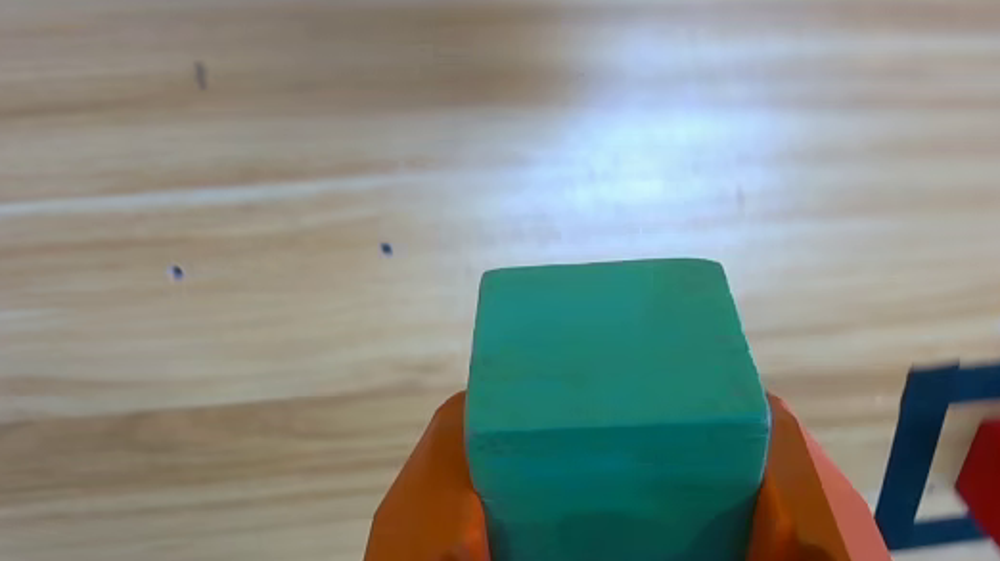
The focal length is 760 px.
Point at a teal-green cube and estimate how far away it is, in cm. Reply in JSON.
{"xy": [619, 427], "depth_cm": 10.3}
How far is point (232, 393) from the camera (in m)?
0.27
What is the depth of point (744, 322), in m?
0.27
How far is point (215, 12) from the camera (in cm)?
20.2
